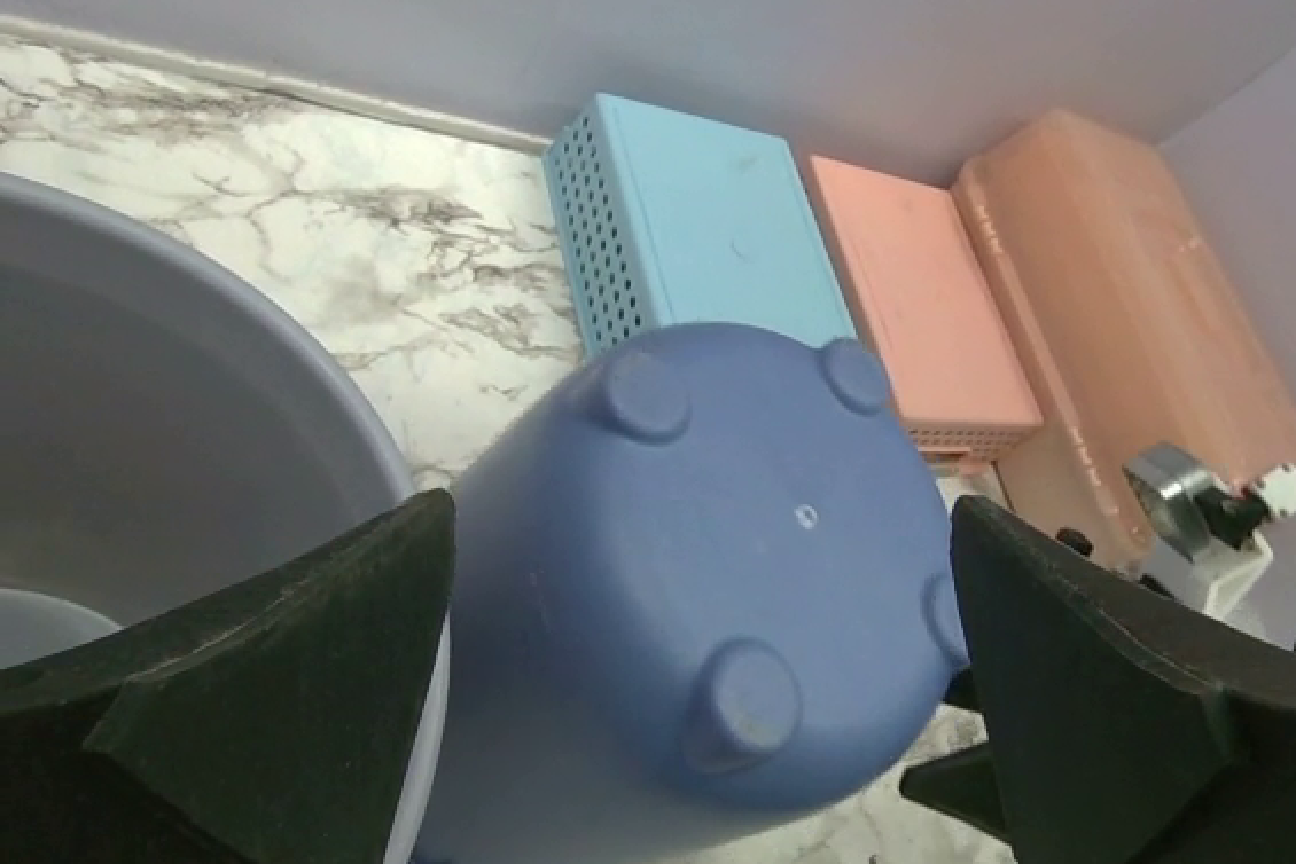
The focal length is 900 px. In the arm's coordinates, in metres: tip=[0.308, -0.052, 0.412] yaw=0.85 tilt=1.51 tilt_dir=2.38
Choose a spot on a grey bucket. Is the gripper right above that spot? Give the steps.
Grey bucket: at (186, 441)
Going straight down, the gripper lands at: (270, 851)
Offset right in the image ≈ -0.085 m
Offset up in the image ≈ 0.088 m
Image right, in the arm's axes = (cos(yaw), sin(yaw)) = (cos(0.85), sin(0.85)) = (0.660, 0.751)
Image up, in the arm's axes = (-sin(yaw), cos(yaw)) = (-0.751, 0.660)
Move = offset right × image right + offset up × image up = -0.085 × (0.660, 0.751) + 0.088 × (-0.751, 0.660) = (-0.122, -0.006) m
Goal = tip + move = (0.308, -0.052) + (-0.122, -0.006) = (0.186, -0.058) m
Length of the move = √((-0.122)² + (-0.006)²) = 0.122 m
Lined up (within 0.02 m)? 0.122 ≥ 0.02, so no
